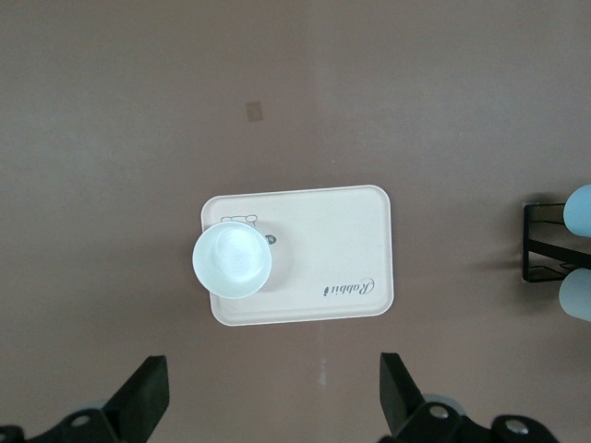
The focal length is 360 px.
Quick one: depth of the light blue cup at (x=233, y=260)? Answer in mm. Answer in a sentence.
The estimated depth of the light blue cup at (x=233, y=260) from the camera is 580mm.
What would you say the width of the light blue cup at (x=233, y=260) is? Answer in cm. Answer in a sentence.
Side to side, the width of the light blue cup at (x=233, y=260) is about 12.0cm.
